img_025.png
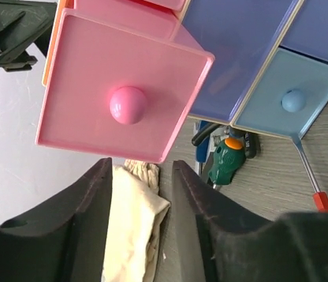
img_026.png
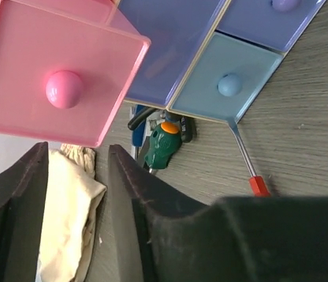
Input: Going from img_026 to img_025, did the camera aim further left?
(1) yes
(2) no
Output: (1) yes
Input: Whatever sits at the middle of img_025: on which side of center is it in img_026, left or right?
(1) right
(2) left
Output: (2) left
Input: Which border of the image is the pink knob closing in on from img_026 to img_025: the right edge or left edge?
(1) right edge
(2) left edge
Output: (1) right edge
